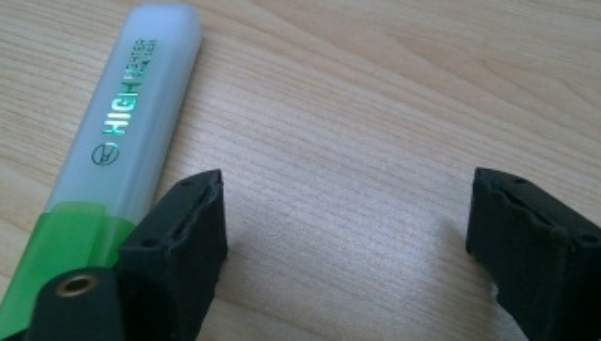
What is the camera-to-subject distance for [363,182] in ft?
0.38

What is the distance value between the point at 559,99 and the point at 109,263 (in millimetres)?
143

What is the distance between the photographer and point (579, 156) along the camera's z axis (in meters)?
0.12

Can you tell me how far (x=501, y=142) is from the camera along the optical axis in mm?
122

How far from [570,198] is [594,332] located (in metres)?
0.06

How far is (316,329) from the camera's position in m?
0.10

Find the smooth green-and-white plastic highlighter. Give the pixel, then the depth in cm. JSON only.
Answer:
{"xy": [114, 162], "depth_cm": 10.6}

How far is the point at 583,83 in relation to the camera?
0.434ft

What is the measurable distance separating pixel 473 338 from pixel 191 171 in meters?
0.09

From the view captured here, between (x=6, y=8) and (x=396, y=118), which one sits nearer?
(x=396, y=118)

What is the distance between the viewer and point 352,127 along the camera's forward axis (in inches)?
4.95

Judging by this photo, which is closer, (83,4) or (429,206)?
(429,206)

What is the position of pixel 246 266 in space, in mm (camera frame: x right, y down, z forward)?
(-14, 25, 105)

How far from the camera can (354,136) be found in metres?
0.12

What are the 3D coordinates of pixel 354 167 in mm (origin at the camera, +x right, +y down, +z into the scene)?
(16, -1, 119)

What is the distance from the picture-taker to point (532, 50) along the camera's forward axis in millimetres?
141

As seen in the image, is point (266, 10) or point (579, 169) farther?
point (266, 10)

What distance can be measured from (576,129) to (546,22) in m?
0.05
